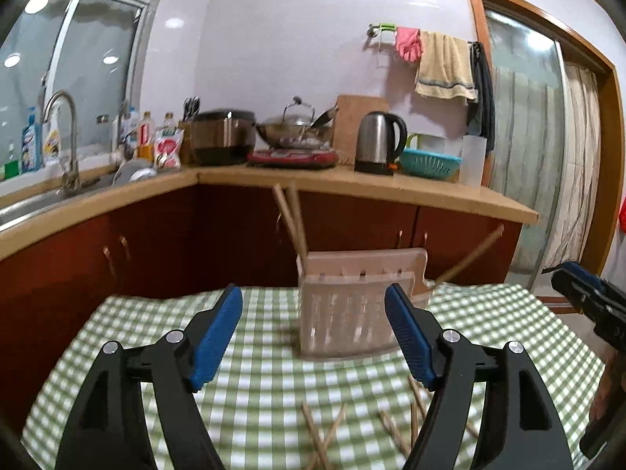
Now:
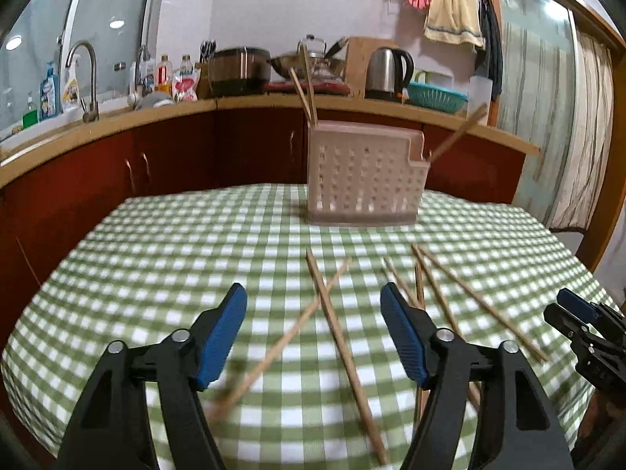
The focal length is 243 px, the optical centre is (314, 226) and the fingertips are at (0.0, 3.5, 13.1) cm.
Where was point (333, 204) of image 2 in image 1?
[327, 344]
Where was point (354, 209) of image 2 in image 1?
[350, 343]
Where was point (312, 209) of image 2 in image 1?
[305, 346]
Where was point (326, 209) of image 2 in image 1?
[321, 346]
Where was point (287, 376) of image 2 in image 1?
out of view
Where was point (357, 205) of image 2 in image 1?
[354, 338]
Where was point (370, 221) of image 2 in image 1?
[367, 353]
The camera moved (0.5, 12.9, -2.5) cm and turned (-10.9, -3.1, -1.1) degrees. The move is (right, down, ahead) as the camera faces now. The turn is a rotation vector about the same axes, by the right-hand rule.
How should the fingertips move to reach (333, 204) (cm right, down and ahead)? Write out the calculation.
In image 1: (327, 344)
Lens distortion: too large to triangulate
Depth by eye ≈ 34.4 cm
Right of the camera = (x − centre x) × depth ÷ focal length = (333 − 314) × 34.4 ÷ 243 = 2.7 cm
Down from the camera = (y − centre y) × depth ÷ focal length = (204 − 226) × 34.4 ÷ 243 = -3.1 cm
From the fingertips = (right, down, depth) − fingertips = (2.7, -3.1, 34.4) − (0.0, 3.5, 13.1) = (2.7, -6.6, 21.3) cm
Between the fingers? no
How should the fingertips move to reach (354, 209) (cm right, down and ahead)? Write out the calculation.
In image 1: (350, 343)
Lens distortion: too large to triangulate
Depth by eye ≈ 34.6 cm
Right of the camera = (x − centre x) × depth ÷ focal length = (354 − 314) × 34.6 ÷ 243 = 5.7 cm
Down from the camera = (y − centre y) × depth ÷ focal length = (209 − 226) × 34.6 ÷ 243 = -2.4 cm
From the fingertips = (right, down, depth) − fingertips = (5.7, -2.4, 34.6) − (0.0, 3.5, 13.1) = (5.7, -5.9, 21.5) cm
Between the fingers? no
